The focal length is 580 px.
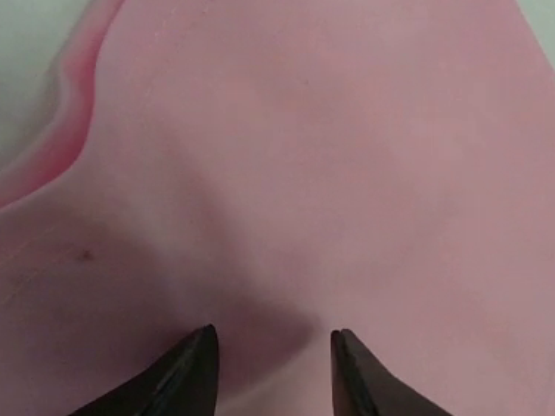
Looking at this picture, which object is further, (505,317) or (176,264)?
(505,317)

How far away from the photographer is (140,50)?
0.444ft

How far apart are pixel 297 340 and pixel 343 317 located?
0.055 feet

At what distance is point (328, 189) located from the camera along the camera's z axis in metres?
0.17

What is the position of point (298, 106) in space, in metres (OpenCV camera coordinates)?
(0.006, -0.027, 0.158)

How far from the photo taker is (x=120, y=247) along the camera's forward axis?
0.13m

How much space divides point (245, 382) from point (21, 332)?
6.0cm

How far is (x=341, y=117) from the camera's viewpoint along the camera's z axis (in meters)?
0.17

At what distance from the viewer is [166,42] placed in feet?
0.45

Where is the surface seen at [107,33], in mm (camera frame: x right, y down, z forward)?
(-37, -38, 132)

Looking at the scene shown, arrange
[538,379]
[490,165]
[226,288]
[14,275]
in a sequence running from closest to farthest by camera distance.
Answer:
[14,275], [226,288], [490,165], [538,379]

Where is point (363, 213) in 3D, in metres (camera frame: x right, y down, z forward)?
(0.025, 0.002, 0.172)

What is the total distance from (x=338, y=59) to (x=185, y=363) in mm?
93

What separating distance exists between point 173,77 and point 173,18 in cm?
1.3

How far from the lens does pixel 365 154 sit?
6.69 inches

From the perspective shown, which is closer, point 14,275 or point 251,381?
point 14,275

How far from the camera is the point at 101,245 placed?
132 millimetres

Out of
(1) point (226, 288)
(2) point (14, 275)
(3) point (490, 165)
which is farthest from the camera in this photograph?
(3) point (490, 165)

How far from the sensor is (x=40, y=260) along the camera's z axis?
4.93 inches

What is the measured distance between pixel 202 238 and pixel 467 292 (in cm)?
10.1

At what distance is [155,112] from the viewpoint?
0.14 m

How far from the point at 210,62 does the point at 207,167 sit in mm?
25

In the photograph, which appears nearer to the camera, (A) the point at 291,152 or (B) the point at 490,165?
(A) the point at 291,152
